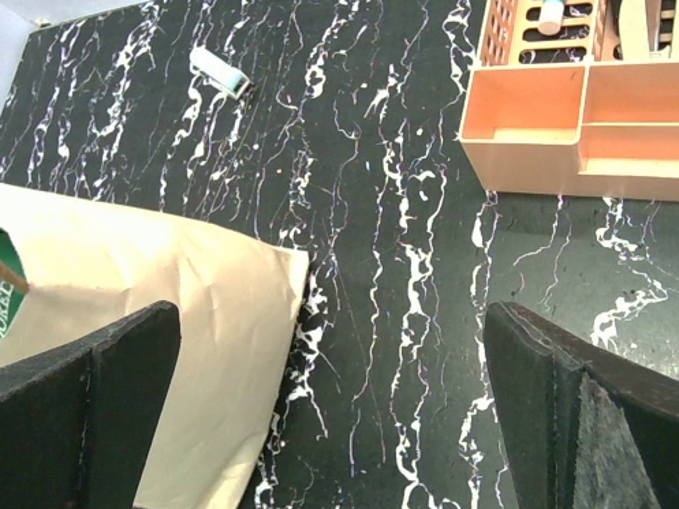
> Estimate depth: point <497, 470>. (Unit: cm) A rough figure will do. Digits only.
39
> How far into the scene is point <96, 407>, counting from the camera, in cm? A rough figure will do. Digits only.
10
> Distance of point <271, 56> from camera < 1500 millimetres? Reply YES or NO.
YES
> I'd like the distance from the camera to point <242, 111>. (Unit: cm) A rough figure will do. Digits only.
62
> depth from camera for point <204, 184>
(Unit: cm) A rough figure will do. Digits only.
61
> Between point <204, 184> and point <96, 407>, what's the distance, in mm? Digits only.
531
